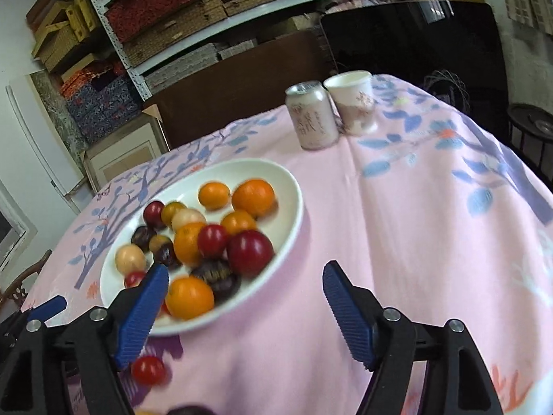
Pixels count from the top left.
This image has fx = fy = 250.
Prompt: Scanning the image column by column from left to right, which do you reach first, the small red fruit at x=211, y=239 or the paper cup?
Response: the small red fruit

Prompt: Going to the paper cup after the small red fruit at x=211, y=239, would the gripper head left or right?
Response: right

